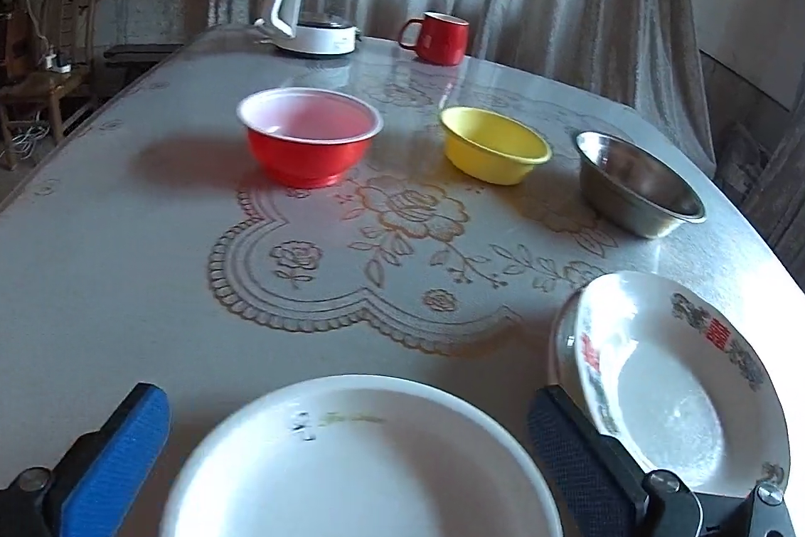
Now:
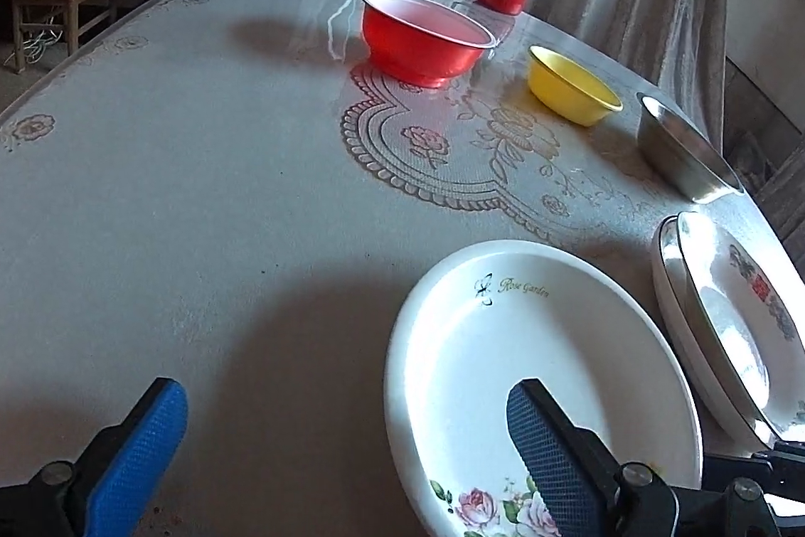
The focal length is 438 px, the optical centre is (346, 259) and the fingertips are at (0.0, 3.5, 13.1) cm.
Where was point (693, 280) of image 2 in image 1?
[582, 373]
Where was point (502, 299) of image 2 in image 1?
[325, 432]
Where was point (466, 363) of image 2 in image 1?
[276, 497]
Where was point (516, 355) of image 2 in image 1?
[339, 486]
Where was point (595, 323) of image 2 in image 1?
[440, 444]
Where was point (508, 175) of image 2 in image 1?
[386, 276]
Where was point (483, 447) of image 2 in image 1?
out of view
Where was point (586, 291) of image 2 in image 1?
[427, 415]
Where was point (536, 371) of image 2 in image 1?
[361, 500]
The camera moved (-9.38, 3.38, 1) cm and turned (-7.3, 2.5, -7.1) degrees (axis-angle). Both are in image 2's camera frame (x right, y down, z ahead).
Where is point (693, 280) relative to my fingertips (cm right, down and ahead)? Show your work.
Match in image 1: (582, 373)
Lens distortion: too large to triangulate
Depth ≈ 18.9 cm
Right of the camera ≈ 19.5 cm
Down from the camera ≈ 1.2 cm
Offset = (right, down, depth) − fingertips = (19.5, 1.2, 18.9) − (0.0, 3.5, 13.1) = (19.5, -2.3, 5.8) cm
Between the fingers? no
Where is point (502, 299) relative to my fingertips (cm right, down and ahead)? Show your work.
Match in image 1: (325, 432)
Lens distortion: small
With the camera's turn undone = (325, 432) rotated by (7.3, -2.5, 7.1) degrees = (290, 366)
Parallax in x = 290 − 502 = -212 px
Pixels from centre = 290 − 346 = -56 px
Depth = (focal length × move right − pixels from centre × move ahead) ÷ parallax = (438 × (-9.38) − (-56) × 1) ÷ (-212) = (-4108.44 − (-56)) ÷ (-212) = -4052.44 ÷ (-212) = 19.1 cm
Right of the camera ≈ 7.1 cm
Down from the camera ≈ 1.9 cm
Offset = (right, down, depth) − fingertips = (7.1, 1.9, 19.1) − (0.0, 3.5, 13.1) = (7.1, -1.6, 6.0) cm
Between the fingers? no
